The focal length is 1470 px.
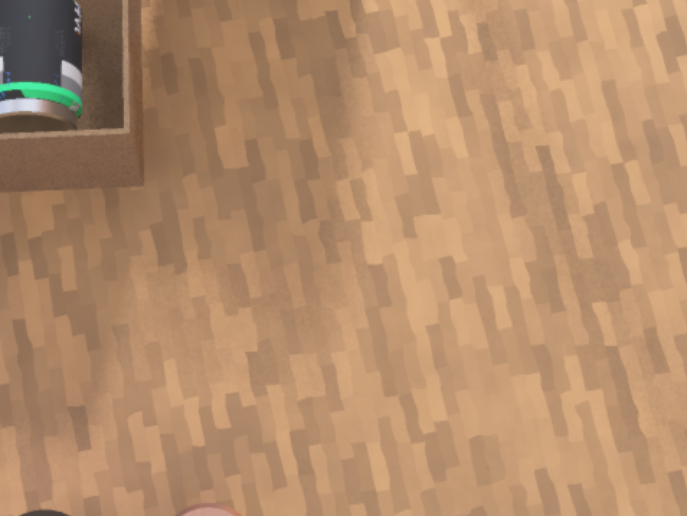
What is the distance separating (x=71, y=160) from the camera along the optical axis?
1187 millimetres

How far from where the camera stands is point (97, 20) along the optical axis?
129.5 centimetres

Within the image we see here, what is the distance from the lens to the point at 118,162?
3.924 ft

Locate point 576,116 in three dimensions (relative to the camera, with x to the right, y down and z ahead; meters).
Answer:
(0.201, -0.123, 1.286)

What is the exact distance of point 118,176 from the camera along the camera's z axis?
1.227 meters

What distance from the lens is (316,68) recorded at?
4.238 feet

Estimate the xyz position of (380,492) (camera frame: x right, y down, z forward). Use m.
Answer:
(0.030, 0.188, 1.183)

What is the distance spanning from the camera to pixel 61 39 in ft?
3.957

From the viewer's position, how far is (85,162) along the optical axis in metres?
1.192

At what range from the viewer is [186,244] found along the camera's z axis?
123.9 cm

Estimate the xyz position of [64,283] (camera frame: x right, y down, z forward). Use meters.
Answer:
(-0.236, 0.021, 1.225)

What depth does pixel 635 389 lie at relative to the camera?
1216 mm
